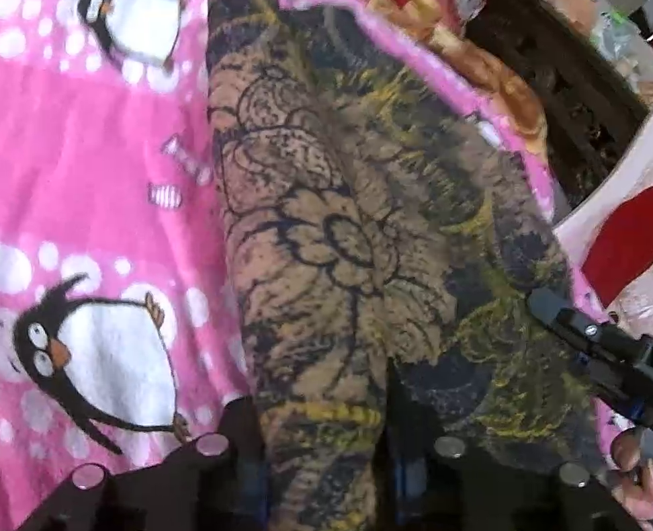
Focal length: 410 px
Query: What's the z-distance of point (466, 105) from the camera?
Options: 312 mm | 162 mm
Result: 312 mm
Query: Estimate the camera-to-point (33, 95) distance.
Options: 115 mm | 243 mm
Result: 115 mm
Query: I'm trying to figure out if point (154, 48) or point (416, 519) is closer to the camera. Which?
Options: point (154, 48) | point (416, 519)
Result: point (416, 519)
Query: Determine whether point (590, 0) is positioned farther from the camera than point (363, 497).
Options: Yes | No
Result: Yes
